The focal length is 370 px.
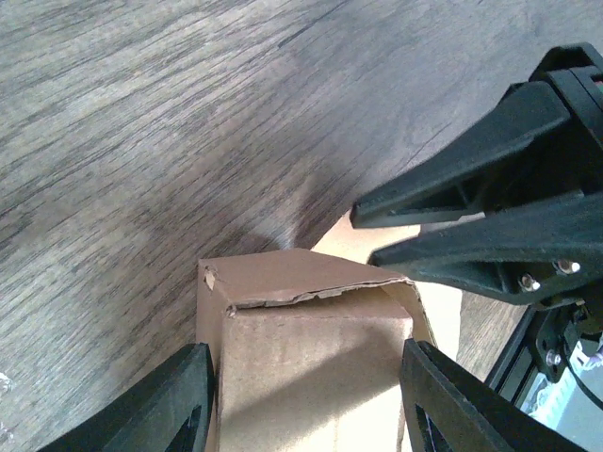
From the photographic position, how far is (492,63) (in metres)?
0.30

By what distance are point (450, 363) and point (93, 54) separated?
0.554 ft

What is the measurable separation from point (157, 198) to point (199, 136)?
0.04m

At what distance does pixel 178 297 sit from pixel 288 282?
0.275ft

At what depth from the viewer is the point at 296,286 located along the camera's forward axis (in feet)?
0.34

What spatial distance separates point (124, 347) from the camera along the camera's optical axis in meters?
0.16

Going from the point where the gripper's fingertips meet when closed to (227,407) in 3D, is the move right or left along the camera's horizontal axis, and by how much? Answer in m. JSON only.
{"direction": "left", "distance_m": 0.019}

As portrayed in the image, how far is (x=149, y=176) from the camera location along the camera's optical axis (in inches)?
6.35

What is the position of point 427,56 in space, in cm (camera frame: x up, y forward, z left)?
(12.1, 25.5, -8.5)

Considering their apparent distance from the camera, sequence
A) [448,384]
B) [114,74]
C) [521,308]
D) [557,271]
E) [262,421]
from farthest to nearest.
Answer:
[521,308]
[114,74]
[557,271]
[262,421]
[448,384]

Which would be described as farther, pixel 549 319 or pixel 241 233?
pixel 549 319

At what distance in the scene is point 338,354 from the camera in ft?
0.30

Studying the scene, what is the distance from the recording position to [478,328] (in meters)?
0.30

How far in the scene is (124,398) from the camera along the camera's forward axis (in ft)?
0.21

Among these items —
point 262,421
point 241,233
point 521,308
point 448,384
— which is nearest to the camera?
point 448,384

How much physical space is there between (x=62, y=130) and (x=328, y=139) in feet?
0.42

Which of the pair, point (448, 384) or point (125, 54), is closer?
point (448, 384)

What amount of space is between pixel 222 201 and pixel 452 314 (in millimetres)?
191

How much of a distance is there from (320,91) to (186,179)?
0.09 meters

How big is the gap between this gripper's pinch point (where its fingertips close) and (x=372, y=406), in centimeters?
2.1

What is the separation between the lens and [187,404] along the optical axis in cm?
7.7

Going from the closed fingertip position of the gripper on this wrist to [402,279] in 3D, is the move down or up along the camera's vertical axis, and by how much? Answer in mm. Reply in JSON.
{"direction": "up", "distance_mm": 20}

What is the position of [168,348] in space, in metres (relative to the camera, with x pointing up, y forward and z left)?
(-0.055, 0.168, 0.063)

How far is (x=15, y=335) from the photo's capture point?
13.7 centimetres

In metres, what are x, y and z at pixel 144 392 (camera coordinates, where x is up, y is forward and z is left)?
(-0.029, 0.065, 0.029)

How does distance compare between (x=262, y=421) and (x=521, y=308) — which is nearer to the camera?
(x=262, y=421)

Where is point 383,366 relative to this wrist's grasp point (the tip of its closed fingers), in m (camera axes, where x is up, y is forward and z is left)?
(-0.001, 0.000, -0.020)
